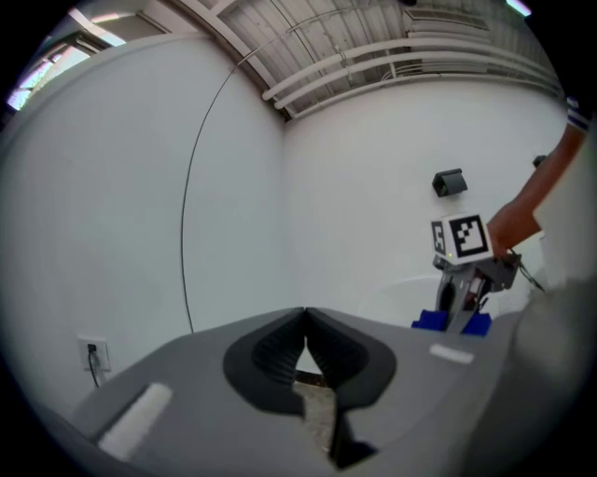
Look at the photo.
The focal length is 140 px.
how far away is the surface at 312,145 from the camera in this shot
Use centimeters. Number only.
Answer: 116.9
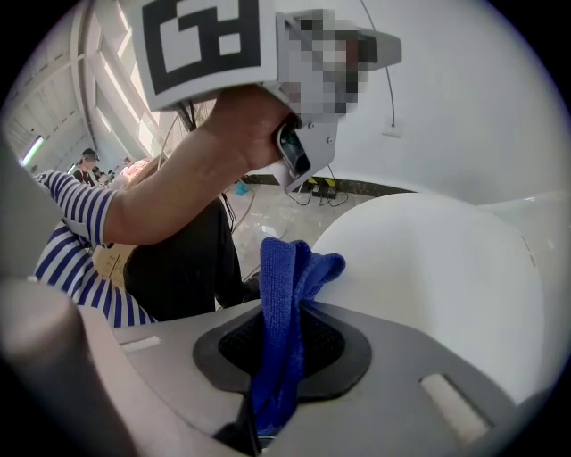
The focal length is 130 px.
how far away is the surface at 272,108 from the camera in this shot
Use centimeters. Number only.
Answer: 7.4
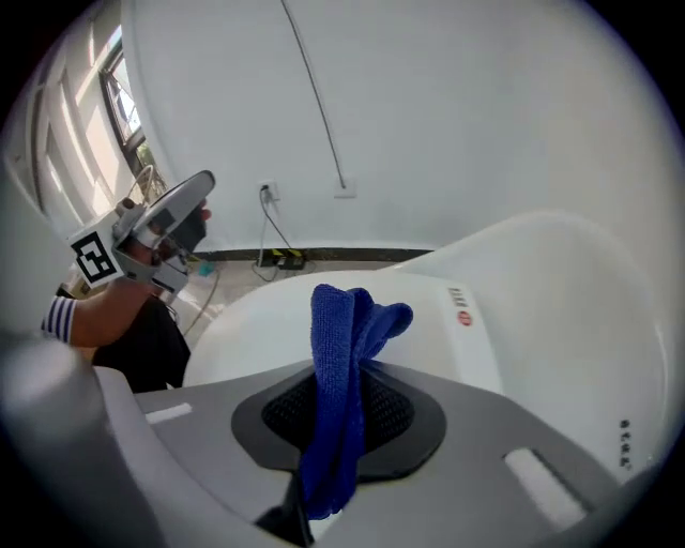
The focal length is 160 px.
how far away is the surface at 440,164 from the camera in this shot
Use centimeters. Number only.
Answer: 50.1
